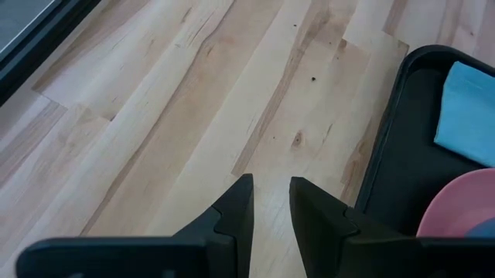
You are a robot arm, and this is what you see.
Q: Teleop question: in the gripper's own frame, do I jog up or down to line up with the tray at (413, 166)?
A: down
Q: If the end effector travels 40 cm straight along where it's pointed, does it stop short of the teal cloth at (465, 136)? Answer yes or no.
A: no
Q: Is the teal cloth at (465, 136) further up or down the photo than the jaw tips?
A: up
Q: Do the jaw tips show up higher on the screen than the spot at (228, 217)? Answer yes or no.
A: yes
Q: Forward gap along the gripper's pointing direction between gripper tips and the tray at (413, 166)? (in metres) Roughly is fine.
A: about 0.17 m
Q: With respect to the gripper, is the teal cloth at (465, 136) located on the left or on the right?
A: right
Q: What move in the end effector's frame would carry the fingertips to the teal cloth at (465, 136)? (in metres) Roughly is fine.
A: 0.25 m right; 0.04 m down; 0.19 m forward
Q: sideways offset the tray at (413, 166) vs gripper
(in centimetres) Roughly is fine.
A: 18 cm right
